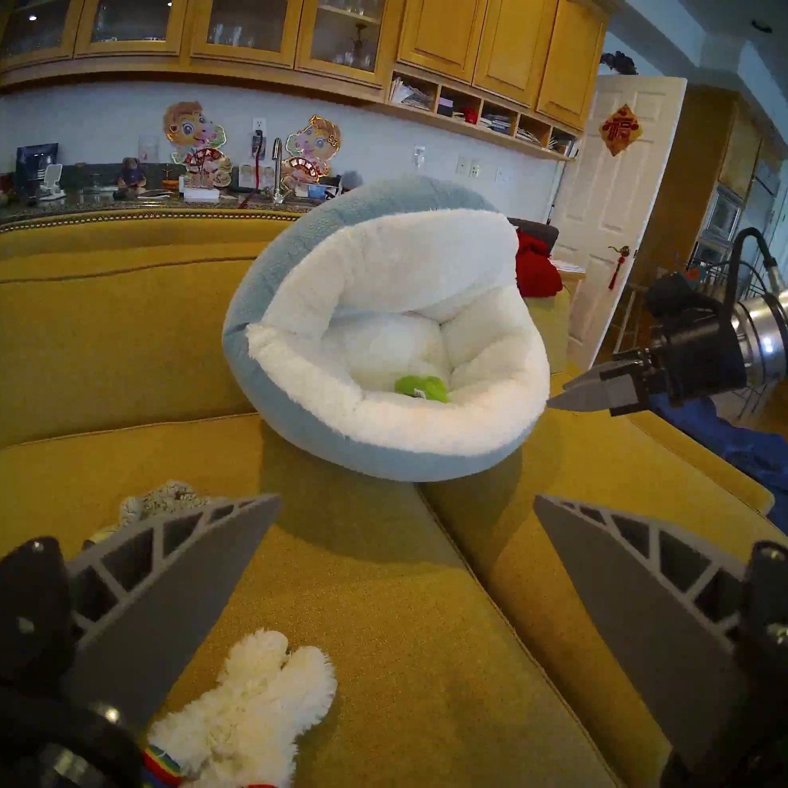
**What's the actual width across the white plush located at column 402, row 294?
[1] 24 cm
[2] 11 cm
[3] 5 cm**
1

